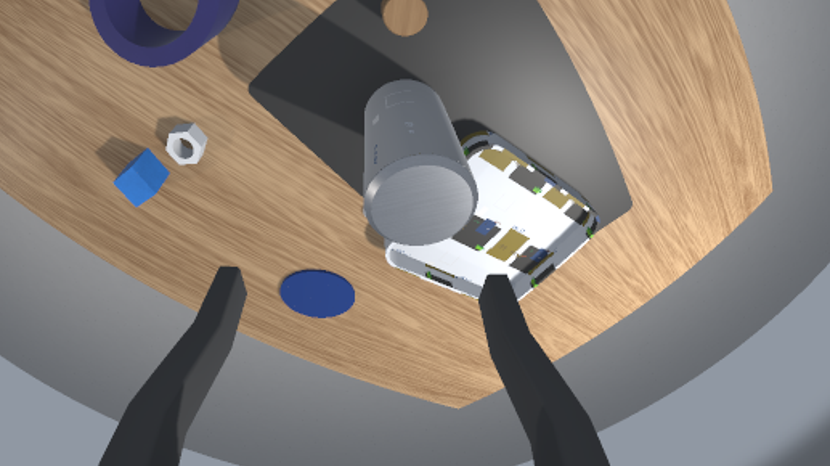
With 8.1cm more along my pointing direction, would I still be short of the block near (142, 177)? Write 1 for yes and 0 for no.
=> 1
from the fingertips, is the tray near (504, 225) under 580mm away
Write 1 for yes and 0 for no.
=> 1
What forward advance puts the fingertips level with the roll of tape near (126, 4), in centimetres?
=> 17.1cm
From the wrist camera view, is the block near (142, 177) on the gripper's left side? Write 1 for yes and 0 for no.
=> 1
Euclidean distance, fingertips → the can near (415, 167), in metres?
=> 0.080m
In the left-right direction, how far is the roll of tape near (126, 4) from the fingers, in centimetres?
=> left 18.3cm
